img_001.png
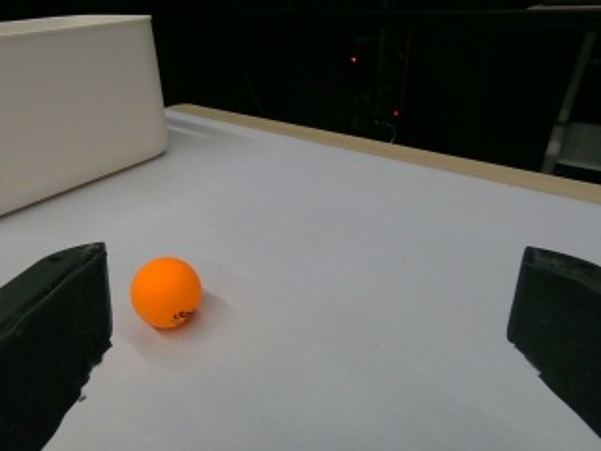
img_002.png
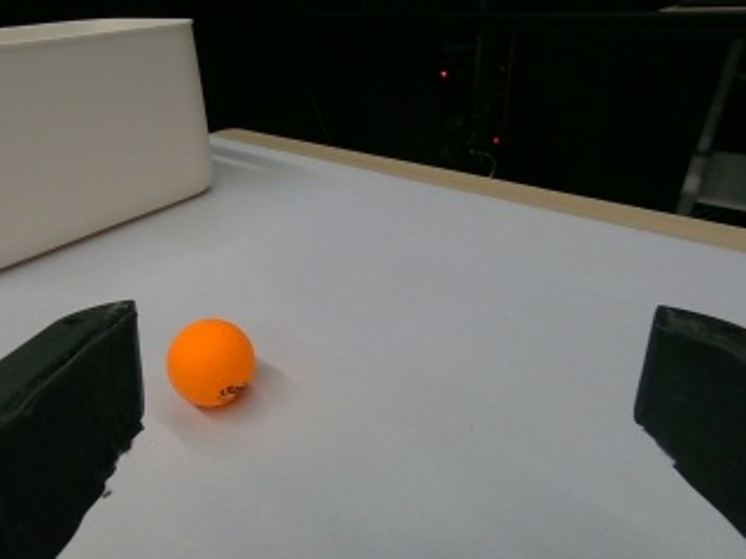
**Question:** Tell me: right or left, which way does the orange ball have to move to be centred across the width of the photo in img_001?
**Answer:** right

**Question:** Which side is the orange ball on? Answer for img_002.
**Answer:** left

